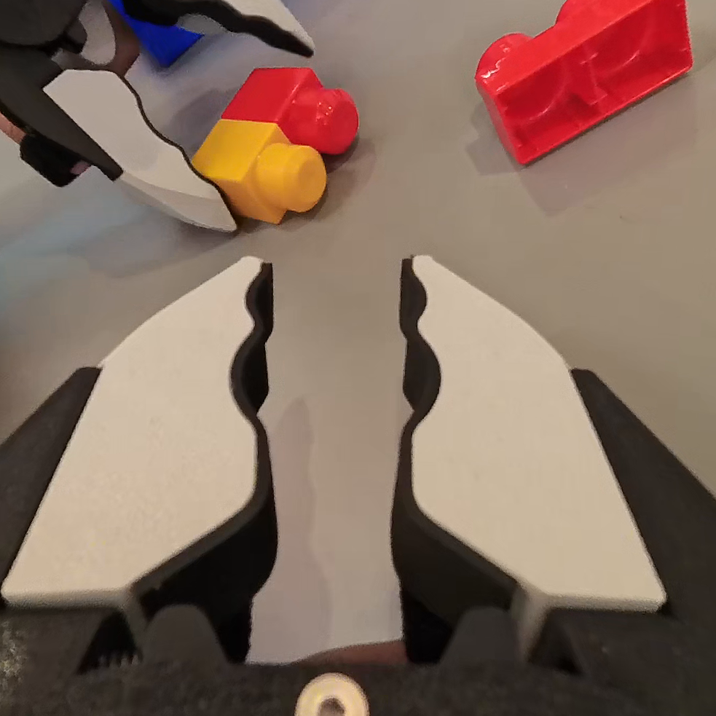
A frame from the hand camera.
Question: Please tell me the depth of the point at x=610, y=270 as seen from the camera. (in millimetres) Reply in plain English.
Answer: The point at x=610, y=270 sits about 179 millimeters away.

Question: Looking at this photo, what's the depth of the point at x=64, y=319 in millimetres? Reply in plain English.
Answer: Somewhere near 302 millimeters.

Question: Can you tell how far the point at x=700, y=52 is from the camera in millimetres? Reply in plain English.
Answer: It's 197 millimeters away.

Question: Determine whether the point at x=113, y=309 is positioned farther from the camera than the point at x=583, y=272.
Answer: Yes

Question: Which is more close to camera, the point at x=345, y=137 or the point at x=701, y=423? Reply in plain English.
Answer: The point at x=701, y=423 sits closer.

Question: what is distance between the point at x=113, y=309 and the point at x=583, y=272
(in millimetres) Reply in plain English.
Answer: Around 218 millimeters.

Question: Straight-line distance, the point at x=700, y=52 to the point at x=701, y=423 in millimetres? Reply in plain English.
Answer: Roughly 134 millimeters in a straight line.

